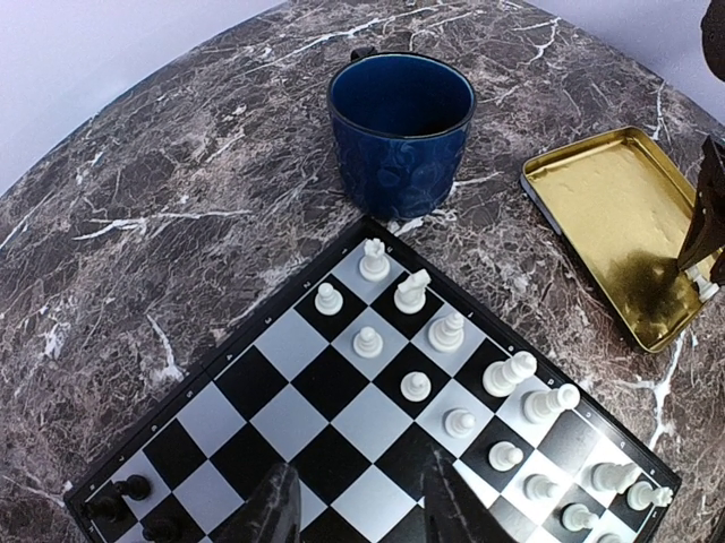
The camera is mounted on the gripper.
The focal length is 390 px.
**Question:** which is nearer, point (357,339) or point (471,71)
Tell me briefly.
**Answer:** Point (357,339) sits closer.

**Question:** which is nearer, point (677,205) or point (50,499)
Tell me briefly.
**Answer:** Point (50,499) sits closer.

**Question:** which is nearer, point (213,517) or point (324,134)
Tell me briefly.
**Answer:** Point (213,517) sits closer.

**Question:** What's the camera's distance to point (358,232)? Tell me briefly.
**Answer:** Point (358,232) sits about 25.0 cm away.

**Question:** How far do you reckon point (50,499) is from point (677,205)? Tell me briefly.
**Answer:** 56.5 cm

